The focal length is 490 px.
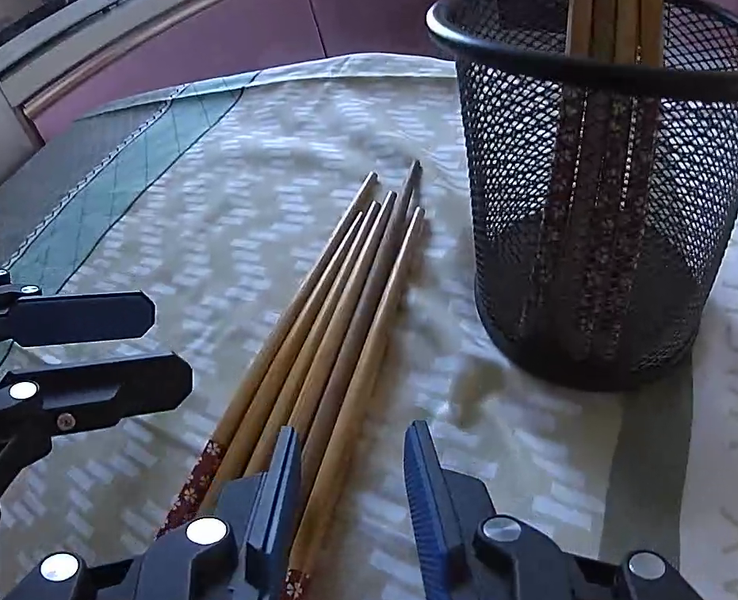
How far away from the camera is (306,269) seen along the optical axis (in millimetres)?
197

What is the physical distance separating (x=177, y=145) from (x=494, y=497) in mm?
307

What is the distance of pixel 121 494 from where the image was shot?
0.461 ft

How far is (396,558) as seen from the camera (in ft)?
0.371

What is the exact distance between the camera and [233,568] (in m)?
0.071

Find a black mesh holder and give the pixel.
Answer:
[606,185]

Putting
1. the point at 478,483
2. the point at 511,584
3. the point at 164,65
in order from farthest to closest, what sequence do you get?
1. the point at 164,65
2. the point at 478,483
3. the point at 511,584

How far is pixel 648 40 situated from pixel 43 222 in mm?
372

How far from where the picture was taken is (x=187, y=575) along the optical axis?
0.063m

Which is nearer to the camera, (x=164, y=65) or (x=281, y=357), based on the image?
(x=281, y=357)

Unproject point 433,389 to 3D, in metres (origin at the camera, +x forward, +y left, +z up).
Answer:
(0.145, -0.020, -0.027)

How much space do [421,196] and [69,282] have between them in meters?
0.194

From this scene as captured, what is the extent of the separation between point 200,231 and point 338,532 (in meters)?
0.167

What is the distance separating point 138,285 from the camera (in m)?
0.216

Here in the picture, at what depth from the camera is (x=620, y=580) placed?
0.064 m

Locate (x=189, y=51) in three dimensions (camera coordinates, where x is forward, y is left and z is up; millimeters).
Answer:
(745, 312, 445)

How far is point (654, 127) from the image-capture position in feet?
0.239
